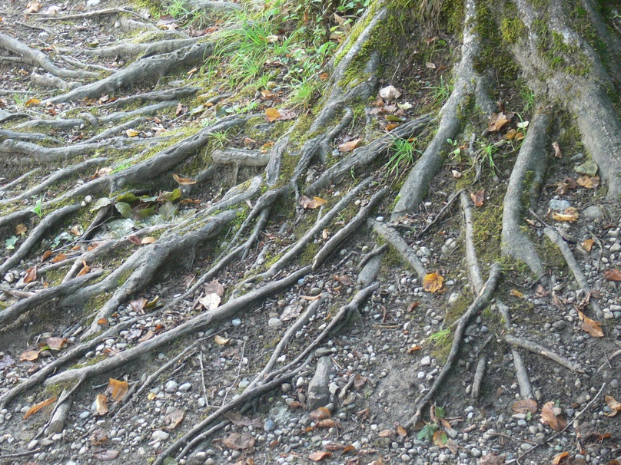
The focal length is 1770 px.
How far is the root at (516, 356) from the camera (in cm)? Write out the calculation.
Edge pixels: (502, 303), (527, 399)
Actual size ≈ 27.4 cm
Size in the image = √((527 − 502)² + (399 − 303)²) = 99 px
Distance = focal length × actual size / size in the image = 1770 × 27.4 / 99 = 489.9 cm
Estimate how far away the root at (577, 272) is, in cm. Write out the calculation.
Edge pixels: (546, 224), (603, 317)
Actual size ≈ 31.1 cm
Size in the image = √((603 − 546)² + (317 − 224)²) = 109 px
Distance = focal length × actual size / size in the image = 1770 × 31.1 / 109 = 505.0 cm
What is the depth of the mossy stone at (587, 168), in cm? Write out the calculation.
Edge pixels: (574, 167), (598, 167)
Actual size ≈ 7.4 cm
Size in the image = 598 − 574 = 24 px
Distance = focal length × actual size / size in the image = 1770 × 7.4 / 24 = 545.8 cm
